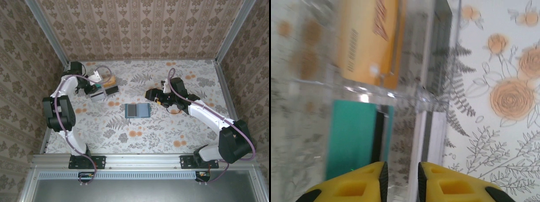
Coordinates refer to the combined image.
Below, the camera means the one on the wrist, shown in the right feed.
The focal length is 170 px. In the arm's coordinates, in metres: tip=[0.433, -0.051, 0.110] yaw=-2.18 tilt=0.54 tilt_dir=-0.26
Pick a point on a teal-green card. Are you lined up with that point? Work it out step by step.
Teal-green card: pixel (351, 138)
Going straight down, the gripper lands at: (414, 152)
Error right in the image: about -0.036 m
Error up in the image: about 0.015 m
Image right, in the arm's axes = (cos(yaw), sin(yaw)) = (cos(-2.18), sin(-2.18)) = (-0.572, -0.820)
Image up, in the arm's axes = (-sin(yaw), cos(yaw)) = (0.820, -0.572)
Move = error right * image right + error up * image up = -0.036 * (-0.572, -0.820) + 0.015 * (0.820, -0.572) = (0.033, 0.021) m
Target = tip + move = (0.433, -0.051) + (0.033, 0.021) = (0.466, -0.030) m
Distance to move = sqrt(0.033^2 + 0.021^2) = 0.039 m
Lined up (within 0.02 m)? 0.039 >= 0.02, so no
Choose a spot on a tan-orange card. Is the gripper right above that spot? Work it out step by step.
Tan-orange card: pixel (369, 40)
Going straight down, the gripper lands at: (414, 152)
Error right in the image: about -0.023 m
Error up in the image: about 0.079 m
Image right, in the arm's axes = (cos(yaw), sin(yaw)) = (cos(-2.18), sin(-2.18)) = (-0.572, -0.820)
Image up, in the arm's axes = (-sin(yaw), cos(yaw)) = (0.820, -0.572)
Move = error right * image right + error up * image up = -0.023 * (-0.572, -0.820) + 0.079 * (0.820, -0.572) = (0.078, -0.026) m
Target = tip + move = (0.433, -0.051) + (0.078, -0.026) = (0.511, -0.077) m
Distance to move = sqrt(0.078^2 + (-0.026)^2) = 0.082 m
Lined up (within 0.02 m)? 0.082 >= 0.02, so no
